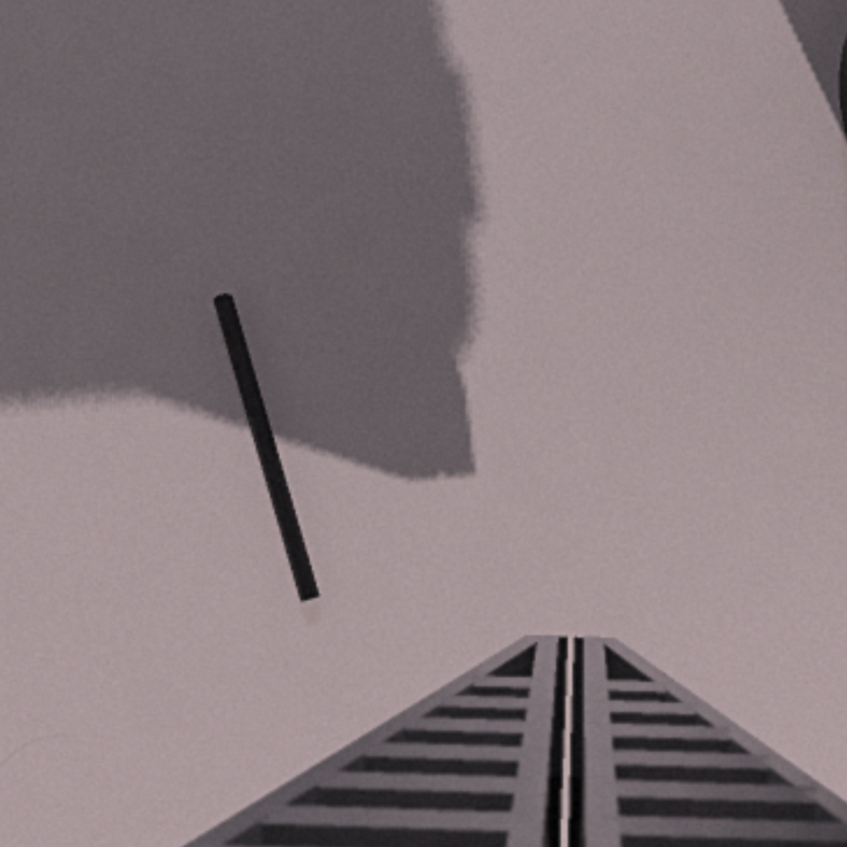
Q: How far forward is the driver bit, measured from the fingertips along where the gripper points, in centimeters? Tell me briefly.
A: Approximately 4.1 cm.
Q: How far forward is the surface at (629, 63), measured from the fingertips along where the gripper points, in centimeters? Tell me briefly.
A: Approximately 7.8 cm.
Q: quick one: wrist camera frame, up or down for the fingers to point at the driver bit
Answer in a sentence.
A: The gripper should go up.
